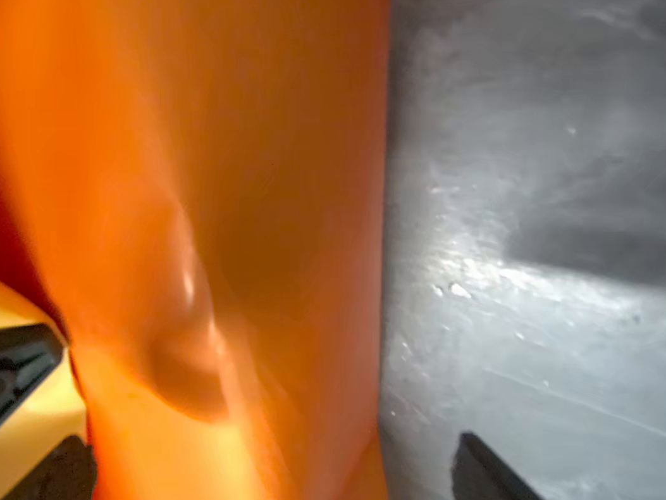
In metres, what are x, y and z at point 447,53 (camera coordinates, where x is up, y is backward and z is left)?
(0.049, -0.116, -0.029)

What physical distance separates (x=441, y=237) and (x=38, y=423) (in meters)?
0.137

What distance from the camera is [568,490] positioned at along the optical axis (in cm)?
15.8

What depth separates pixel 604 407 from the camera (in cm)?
14.1

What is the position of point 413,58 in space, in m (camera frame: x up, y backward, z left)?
(0.050, -0.120, -0.021)

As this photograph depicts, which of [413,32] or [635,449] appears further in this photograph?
[635,449]

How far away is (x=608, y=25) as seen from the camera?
103 mm

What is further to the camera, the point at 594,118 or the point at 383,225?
the point at 383,225

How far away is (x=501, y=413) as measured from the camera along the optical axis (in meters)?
0.156

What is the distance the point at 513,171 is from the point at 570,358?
0.179 ft

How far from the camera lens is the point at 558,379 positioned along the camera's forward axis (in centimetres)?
14.3

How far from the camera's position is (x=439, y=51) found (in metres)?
0.117

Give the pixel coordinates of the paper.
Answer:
[157, 110]

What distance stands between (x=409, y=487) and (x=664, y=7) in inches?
6.65

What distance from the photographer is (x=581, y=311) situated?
0.433 ft

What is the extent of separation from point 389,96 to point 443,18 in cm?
2.3

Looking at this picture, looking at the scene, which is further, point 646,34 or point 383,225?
point 383,225

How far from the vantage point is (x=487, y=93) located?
0.384 ft
